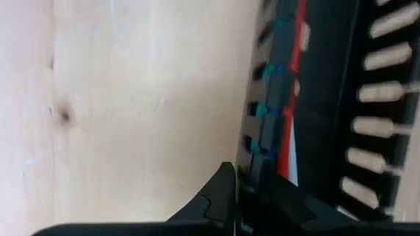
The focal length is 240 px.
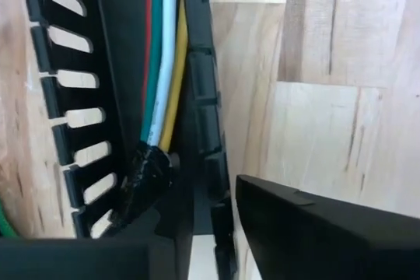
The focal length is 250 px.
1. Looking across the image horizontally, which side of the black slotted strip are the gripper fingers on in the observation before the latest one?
left
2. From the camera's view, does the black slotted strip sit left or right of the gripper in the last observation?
left
